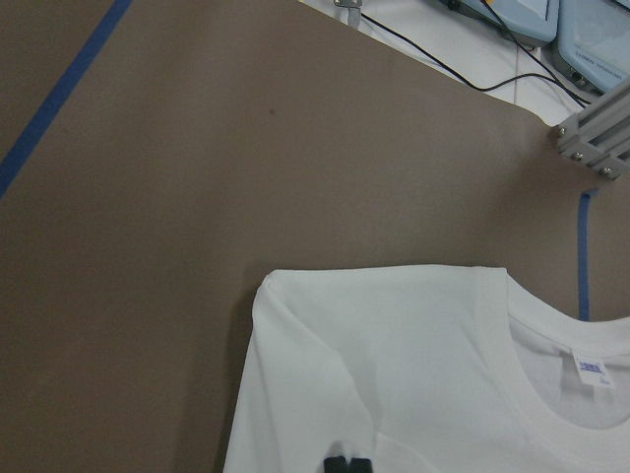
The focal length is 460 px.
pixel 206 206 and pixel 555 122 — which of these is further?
pixel 555 122

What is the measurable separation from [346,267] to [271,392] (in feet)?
0.308

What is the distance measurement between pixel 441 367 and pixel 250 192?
0.166m

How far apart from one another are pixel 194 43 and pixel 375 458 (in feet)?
0.961

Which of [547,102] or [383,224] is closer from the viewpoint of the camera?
[383,224]

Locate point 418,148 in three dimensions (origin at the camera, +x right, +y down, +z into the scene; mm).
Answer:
(81, -71, 359)

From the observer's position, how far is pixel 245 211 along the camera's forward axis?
0.945 feet

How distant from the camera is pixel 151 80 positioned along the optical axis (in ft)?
0.981

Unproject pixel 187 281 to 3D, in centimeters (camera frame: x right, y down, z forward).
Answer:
(-7.3, 2.4, 26.0)

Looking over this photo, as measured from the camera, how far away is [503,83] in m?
0.591

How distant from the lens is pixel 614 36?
670 mm

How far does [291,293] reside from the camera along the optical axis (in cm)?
27.7

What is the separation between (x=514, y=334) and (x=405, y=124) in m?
0.177

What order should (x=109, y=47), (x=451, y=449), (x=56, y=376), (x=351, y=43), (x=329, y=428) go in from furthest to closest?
(x=351, y=43)
(x=109, y=47)
(x=451, y=449)
(x=329, y=428)
(x=56, y=376)

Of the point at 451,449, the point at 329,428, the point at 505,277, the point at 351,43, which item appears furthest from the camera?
the point at 351,43

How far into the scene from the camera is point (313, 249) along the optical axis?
0.966 feet

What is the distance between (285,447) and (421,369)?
0.333 feet

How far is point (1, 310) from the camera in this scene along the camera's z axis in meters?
0.224

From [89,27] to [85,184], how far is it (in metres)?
0.115

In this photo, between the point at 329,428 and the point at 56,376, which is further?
the point at 329,428

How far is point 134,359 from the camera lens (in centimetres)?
23.6

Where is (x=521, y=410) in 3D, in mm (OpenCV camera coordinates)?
(135, 113, 301)

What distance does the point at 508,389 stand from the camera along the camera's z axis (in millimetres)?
304
